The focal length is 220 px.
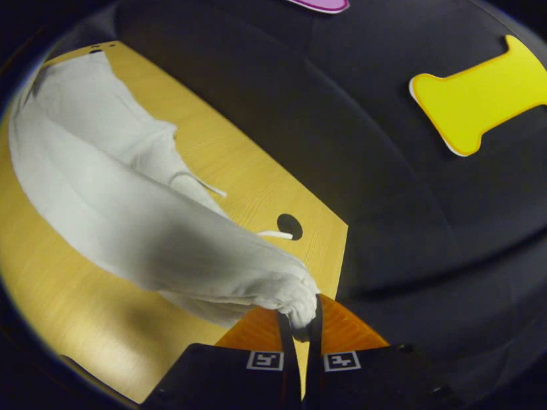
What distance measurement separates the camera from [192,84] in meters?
0.40

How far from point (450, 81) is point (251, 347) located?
33.0cm

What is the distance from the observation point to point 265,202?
16.57 inches

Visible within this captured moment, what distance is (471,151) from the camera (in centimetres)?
19.1

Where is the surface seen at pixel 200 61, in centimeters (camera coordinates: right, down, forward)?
(-16.7, -33.8, 33.1)

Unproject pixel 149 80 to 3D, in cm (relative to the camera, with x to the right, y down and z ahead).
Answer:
(-31.1, -33.0, 35.5)

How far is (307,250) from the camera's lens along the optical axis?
1.400ft

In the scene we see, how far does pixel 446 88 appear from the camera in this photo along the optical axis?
6.02 inches

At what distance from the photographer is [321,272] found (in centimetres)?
42.6

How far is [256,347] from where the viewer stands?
6.8cm

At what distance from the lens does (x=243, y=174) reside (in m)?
0.42

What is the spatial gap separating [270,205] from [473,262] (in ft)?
1.58

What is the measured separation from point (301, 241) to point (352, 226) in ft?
0.64

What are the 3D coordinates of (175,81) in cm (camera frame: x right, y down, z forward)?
(-25.6, -34.3, 40.0)

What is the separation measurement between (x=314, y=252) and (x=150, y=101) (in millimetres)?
511

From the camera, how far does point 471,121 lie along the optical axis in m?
0.16
